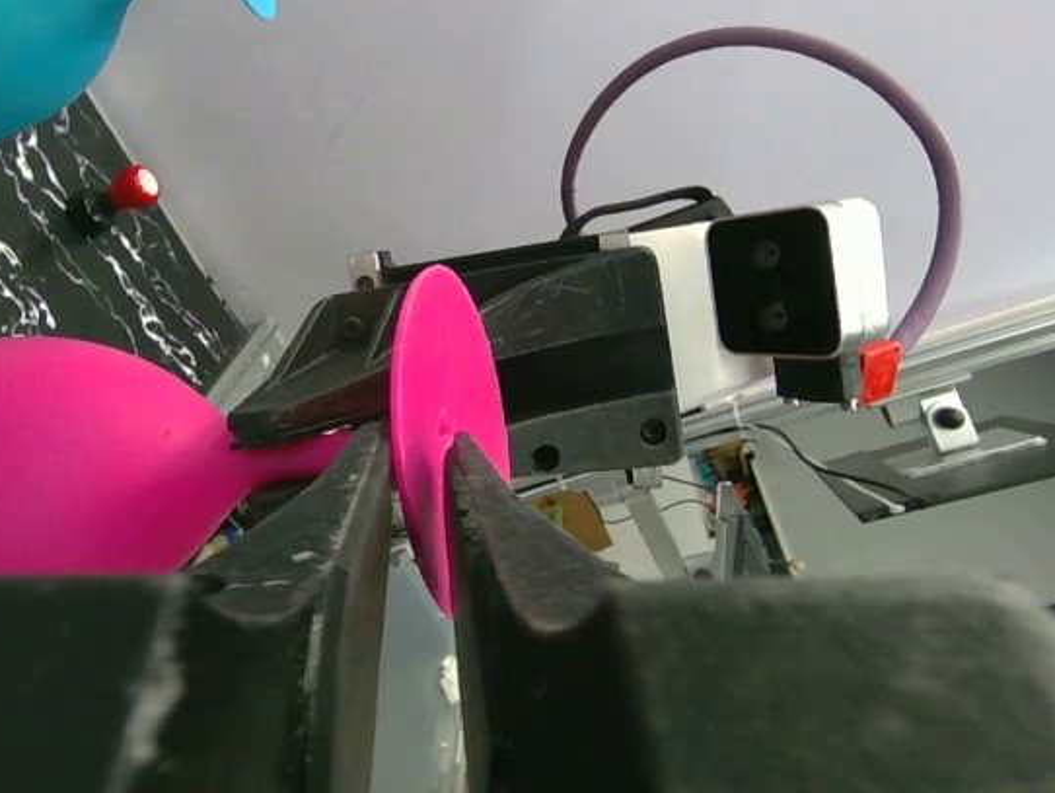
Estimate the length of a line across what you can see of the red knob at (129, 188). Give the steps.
Real span ≈ 4.0 cm
Edge pixels: (109, 188), (158, 188)
Span in the image = 158 − 109 = 49 px
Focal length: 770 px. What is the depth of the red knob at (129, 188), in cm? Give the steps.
Depth = focal length × real span ÷ span in the image = 770 × 4.0 ÷ 49 = 62.9 cm
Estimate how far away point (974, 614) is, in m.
0.033
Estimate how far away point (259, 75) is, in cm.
74.2
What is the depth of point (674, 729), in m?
0.030
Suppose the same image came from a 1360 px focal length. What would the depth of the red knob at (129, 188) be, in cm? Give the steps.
Depth = focal length × real span ÷ span in the image = 1360 × 4.0 ÷ 49 = 111.0 cm
